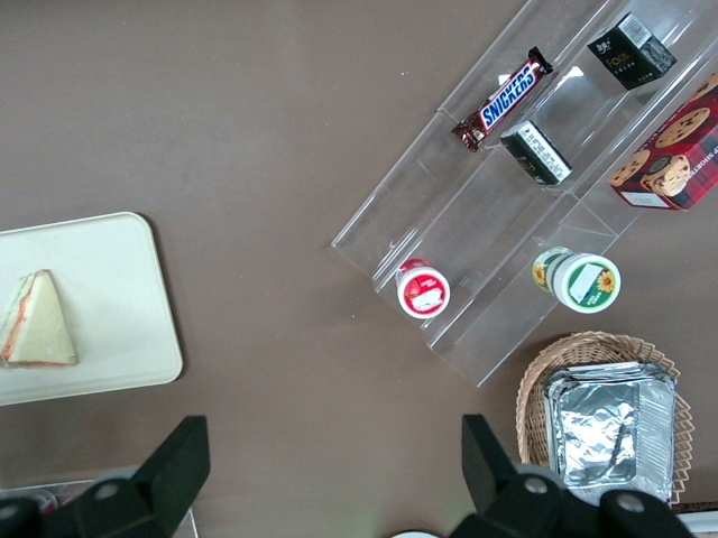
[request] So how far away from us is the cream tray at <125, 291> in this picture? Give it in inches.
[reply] 25.1 in
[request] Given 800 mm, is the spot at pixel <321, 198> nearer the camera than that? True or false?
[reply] true
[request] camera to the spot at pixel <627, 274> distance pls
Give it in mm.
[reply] 621 mm
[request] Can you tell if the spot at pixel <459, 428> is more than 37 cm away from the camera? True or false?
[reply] true
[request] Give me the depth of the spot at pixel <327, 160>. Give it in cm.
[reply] 59.8 cm
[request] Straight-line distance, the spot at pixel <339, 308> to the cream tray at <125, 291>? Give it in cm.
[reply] 30.6 cm
